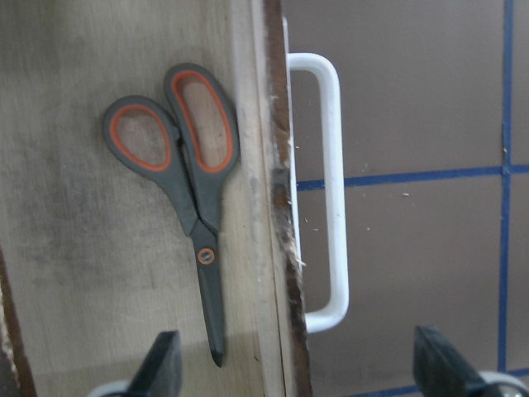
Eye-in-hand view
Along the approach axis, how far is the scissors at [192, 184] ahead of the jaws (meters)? 0.086 m.
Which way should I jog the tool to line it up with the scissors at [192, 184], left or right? Left.
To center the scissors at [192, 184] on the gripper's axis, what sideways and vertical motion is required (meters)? Left 0.059 m / up 0.059 m.
